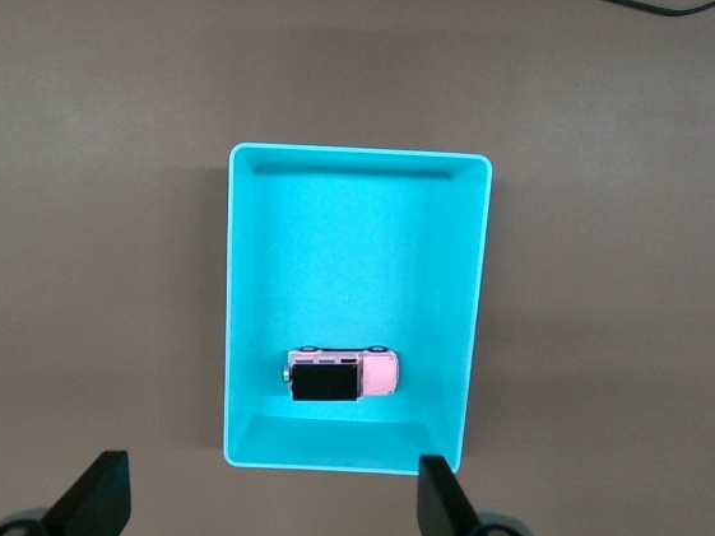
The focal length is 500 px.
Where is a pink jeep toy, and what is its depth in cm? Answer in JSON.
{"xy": [320, 373], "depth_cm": 53.5}
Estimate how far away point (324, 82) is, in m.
0.539
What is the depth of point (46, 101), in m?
0.546
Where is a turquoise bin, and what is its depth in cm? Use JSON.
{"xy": [356, 245], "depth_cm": 56.5}
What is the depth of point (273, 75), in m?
0.538
